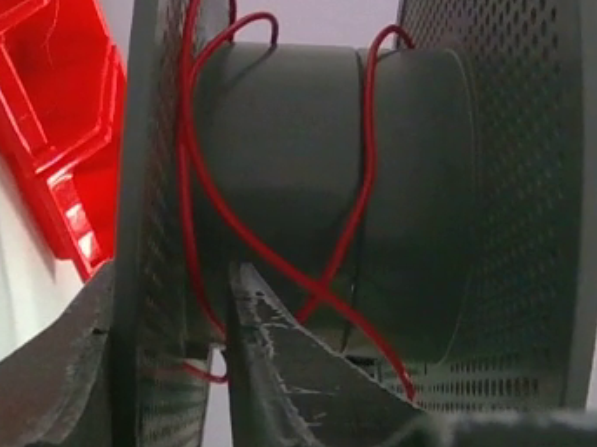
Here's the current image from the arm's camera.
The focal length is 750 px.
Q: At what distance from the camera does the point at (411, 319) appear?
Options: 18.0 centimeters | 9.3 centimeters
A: 18.0 centimeters
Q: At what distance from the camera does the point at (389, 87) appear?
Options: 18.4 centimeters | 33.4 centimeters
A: 18.4 centimeters
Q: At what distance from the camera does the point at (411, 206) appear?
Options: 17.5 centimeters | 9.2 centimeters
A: 17.5 centimeters
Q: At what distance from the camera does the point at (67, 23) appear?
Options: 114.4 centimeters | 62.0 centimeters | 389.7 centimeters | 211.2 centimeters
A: 62.0 centimeters
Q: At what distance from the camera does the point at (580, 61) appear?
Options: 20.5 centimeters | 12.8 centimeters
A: 12.8 centimeters
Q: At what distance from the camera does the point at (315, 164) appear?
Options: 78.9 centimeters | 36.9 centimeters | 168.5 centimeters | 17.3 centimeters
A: 17.3 centimeters
